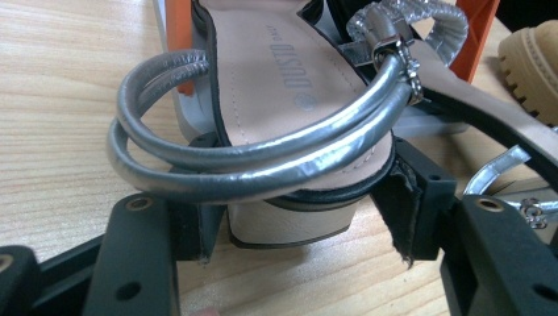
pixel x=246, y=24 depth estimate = 13.8cm.
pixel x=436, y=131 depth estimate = 21.0cm.
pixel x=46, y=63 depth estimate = 13.4cm.
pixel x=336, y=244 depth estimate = 13.7cm.
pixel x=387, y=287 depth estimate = 13.4cm.
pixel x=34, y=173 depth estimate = 10.8cm.
